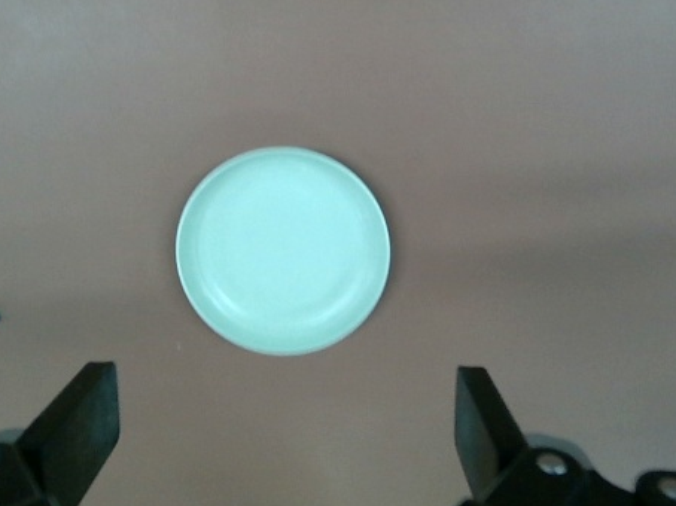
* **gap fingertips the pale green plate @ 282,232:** 390 mm
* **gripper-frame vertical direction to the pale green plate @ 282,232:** down
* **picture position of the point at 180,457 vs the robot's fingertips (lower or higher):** lower
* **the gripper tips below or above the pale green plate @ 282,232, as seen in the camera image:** below
